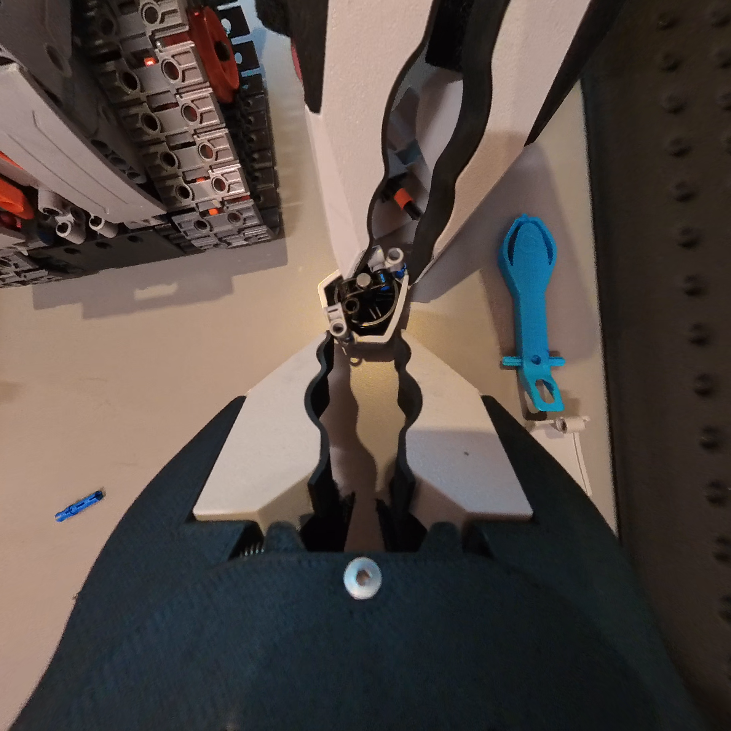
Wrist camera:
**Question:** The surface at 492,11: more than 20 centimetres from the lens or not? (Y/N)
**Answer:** N

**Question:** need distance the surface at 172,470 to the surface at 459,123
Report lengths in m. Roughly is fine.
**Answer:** roughly 0.14 metres

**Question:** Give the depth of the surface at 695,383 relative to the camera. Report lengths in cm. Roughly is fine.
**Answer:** It's 13 centimetres away.

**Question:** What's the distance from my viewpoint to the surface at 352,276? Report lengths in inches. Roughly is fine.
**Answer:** I'd say 5 inches.

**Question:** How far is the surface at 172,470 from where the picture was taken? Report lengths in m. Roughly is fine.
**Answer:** Roughly 0.07 metres from the viewpoint.

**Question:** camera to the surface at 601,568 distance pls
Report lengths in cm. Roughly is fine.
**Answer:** It's roughly 5 centimetres from the lens.

